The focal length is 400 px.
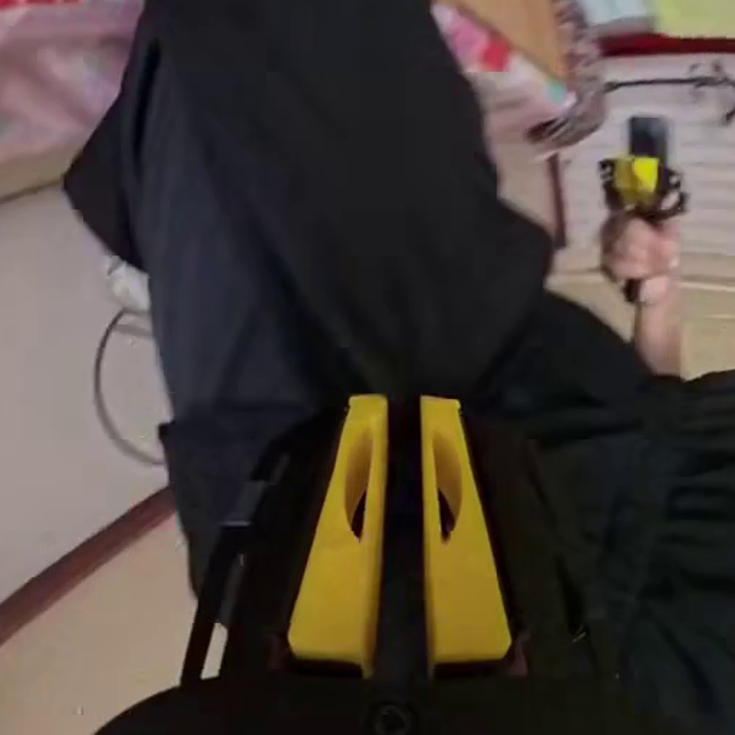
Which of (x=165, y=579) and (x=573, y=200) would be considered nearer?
(x=165, y=579)

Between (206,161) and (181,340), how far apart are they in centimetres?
11.1

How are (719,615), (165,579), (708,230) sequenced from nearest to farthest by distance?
(719,615)
(165,579)
(708,230)

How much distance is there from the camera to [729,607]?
0.14 metres

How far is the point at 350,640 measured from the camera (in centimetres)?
5.8

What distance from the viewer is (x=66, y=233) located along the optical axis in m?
0.67

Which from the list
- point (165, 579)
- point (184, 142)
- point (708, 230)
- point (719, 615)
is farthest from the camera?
point (708, 230)

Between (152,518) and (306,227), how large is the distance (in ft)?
2.86

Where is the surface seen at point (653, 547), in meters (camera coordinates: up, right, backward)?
(-0.106, 0.171, -0.187)

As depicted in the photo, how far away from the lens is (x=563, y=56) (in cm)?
85.5

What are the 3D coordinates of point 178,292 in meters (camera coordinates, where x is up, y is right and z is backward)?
(0.049, -0.120, -0.243)

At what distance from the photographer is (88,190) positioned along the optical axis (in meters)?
0.40

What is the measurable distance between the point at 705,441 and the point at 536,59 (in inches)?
35.32

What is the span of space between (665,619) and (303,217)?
0.999 feet

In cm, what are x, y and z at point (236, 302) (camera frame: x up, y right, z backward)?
(3.7, -7.3, -22.0)

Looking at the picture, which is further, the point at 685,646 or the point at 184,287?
the point at 184,287

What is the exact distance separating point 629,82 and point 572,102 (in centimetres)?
171.7

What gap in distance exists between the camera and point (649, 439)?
24.0 cm

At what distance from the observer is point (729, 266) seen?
1.88m

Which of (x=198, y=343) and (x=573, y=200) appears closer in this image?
(x=198, y=343)

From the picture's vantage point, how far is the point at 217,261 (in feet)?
0.72

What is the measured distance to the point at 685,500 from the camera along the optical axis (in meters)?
0.20
